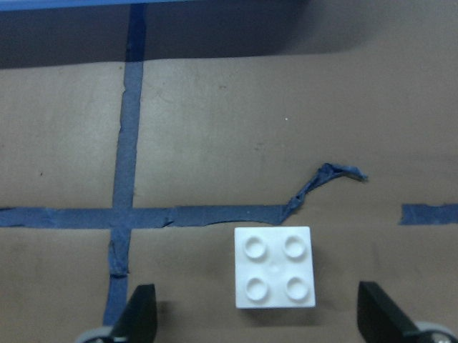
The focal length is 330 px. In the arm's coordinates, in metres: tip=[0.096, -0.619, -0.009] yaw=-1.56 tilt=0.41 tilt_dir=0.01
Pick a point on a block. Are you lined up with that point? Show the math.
Block: at (274, 264)
Spot straight below the gripper: (255, 293)
Error right in the image ≈ 0.006 m
Error up in the image ≈ 0.012 m
Image right, in the arm's axes = (cos(yaw), sin(yaw)) = (cos(-1.56), sin(-1.56)) = (0.011, -1.000)
Image up, in the arm's axes = (-sin(yaw), cos(yaw)) = (1.000, 0.011)
Move = error right × image right + error up × image up = 0.006 × (0.011, -1.000) + 0.012 × (1.000, 0.011) = (0.012, -0.006) m
Target = tip + move = (0.096, -0.619) + (0.012, -0.006) = (0.108, -0.625) m
Length of the move = √(0.012² + (-0.006)²) = 0.013 m
Lined up (within 0.02 m)? 0.013 < 0.02, so yes
